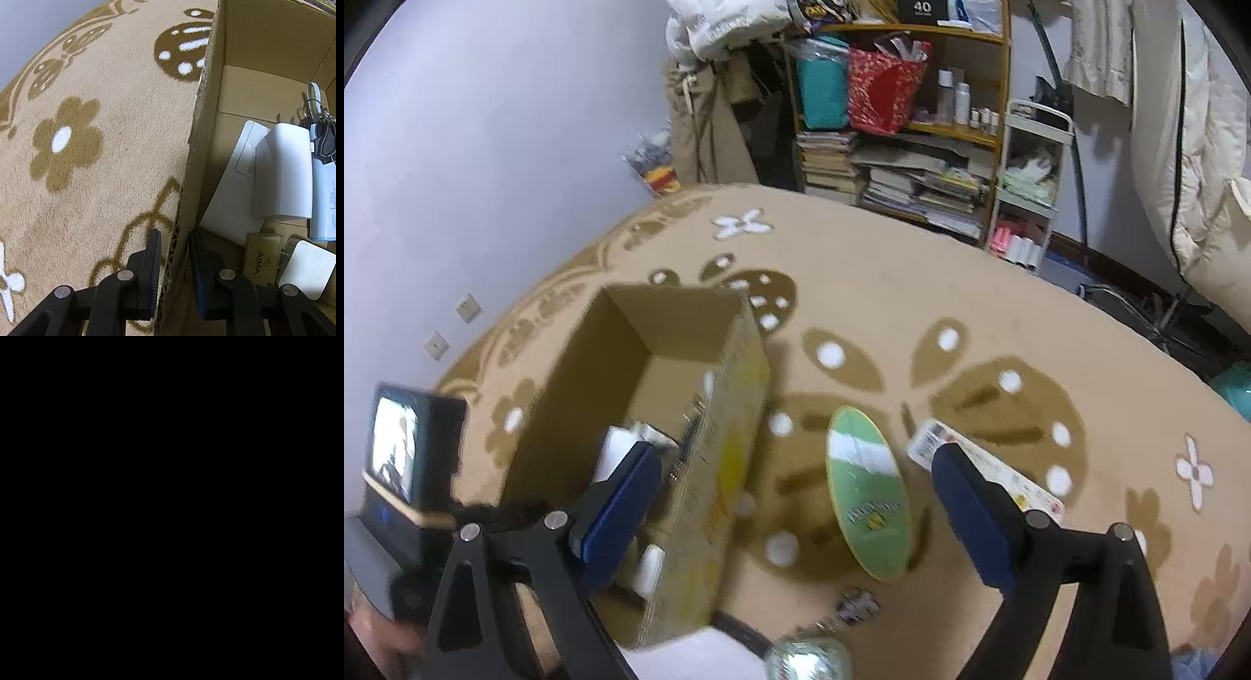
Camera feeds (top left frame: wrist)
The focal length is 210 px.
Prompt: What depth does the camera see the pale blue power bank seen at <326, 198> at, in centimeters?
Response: 13.7

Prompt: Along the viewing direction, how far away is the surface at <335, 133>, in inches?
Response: 5.2

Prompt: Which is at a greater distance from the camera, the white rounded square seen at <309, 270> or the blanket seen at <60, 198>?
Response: blanket

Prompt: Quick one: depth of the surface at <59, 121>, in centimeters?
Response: 23.7

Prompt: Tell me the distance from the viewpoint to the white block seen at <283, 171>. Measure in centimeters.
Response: 11.2

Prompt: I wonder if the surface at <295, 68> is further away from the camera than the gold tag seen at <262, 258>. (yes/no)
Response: yes

